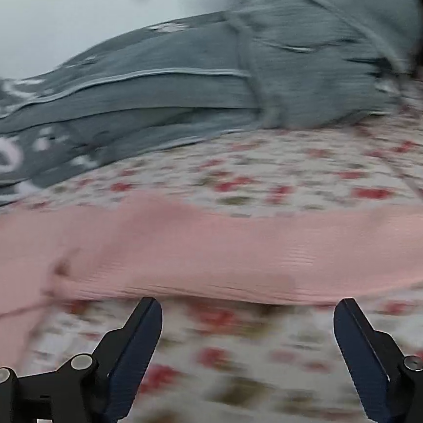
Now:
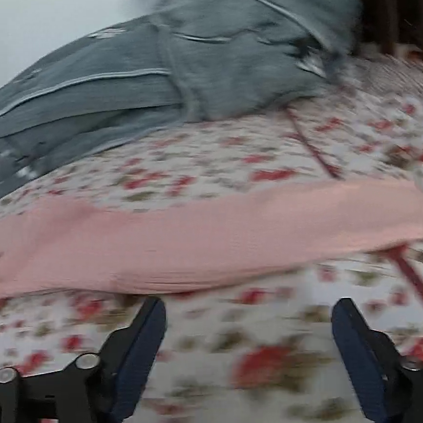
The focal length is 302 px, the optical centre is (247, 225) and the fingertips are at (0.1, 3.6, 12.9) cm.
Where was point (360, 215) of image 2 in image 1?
out of view
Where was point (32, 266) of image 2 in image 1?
[116, 266]
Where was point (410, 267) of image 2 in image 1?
out of view
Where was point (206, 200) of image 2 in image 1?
[313, 211]
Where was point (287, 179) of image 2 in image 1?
[386, 198]
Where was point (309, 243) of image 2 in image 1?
out of view
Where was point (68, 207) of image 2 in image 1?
[153, 204]
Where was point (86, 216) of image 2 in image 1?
[179, 217]
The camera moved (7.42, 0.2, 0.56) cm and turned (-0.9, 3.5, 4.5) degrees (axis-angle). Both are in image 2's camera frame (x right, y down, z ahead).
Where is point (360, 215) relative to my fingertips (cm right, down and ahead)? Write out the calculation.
Match in image 1: out of view, so can't triangulate
Depth by eye ~ 18.6 cm
Right of the camera ~ 7.3 cm
Down from the camera ~ -0.6 cm
Offset = (right, down, depth) - fingertips = (7.3, -0.6, 18.6) - (0.1, 3.6, 12.9) = (7.2, -4.2, 5.7) cm
If I closed now, would that point be between the fingertips? no
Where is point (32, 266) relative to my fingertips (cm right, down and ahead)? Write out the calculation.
Match in image 1: (116, 266)
Lens distortion: too large to triangulate
Depth by eye ~ 19.9 cm
Right of the camera ~ -17.5 cm
Down from the camera ~ 3.4 cm
Offset = (right, down, depth) - fingertips = (-17.5, 3.4, 19.9) - (0.1, 3.6, 12.9) = (-17.6, -0.2, 7.0) cm
If I closed now, would that point be between the fingertips? no
